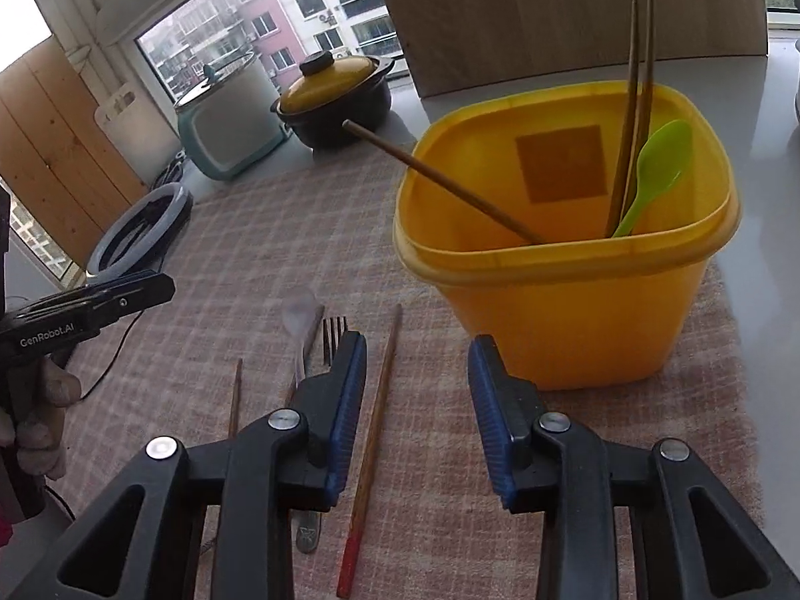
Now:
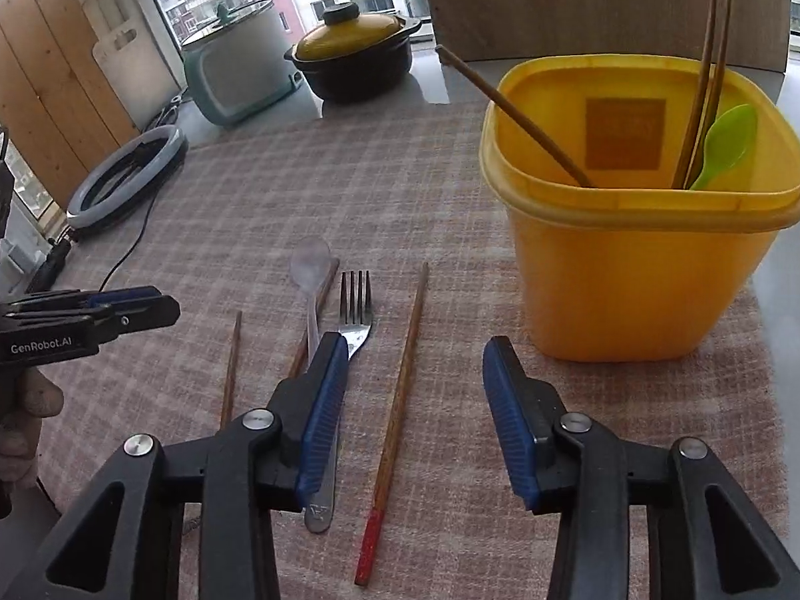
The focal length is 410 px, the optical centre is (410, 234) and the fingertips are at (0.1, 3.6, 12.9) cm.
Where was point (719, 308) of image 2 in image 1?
[671, 332]
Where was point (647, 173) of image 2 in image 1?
[594, 200]
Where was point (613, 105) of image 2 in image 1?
[544, 139]
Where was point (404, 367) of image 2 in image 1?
[378, 403]
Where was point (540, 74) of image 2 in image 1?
[460, 124]
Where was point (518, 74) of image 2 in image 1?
[440, 127]
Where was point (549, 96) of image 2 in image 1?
[476, 143]
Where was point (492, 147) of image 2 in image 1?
[401, 222]
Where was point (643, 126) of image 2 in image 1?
[581, 154]
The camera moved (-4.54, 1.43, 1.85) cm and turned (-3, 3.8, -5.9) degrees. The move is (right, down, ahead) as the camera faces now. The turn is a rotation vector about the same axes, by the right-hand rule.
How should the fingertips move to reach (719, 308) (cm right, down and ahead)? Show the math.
Match in image 1: (671, 332)
Lens distortion: too large to triangulate
Depth by eye: about 15.0 cm
Right of the camera: about 14.5 cm
Down from the camera: about 3.5 cm
Offset = (right, down, depth) - fingertips = (14.5, 3.5, 15.0) - (0.1, 3.6, 12.9) = (14.4, -0.1, 2.1) cm
If I closed now, would that point be between the fingertips? no
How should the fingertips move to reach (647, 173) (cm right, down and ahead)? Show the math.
Match in image 1: (594, 200)
Lens distortion: too large to triangulate
Depth by eye: about 21.3 cm
Right of the camera: about 14.2 cm
Down from the camera: about -3.6 cm
Offset = (right, down, depth) - fingertips = (14.2, -3.6, 21.3) - (0.1, 3.6, 12.9) = (14.1, -7.2, 8.4) cm
If I closed now, would that point be between the fingertips? no
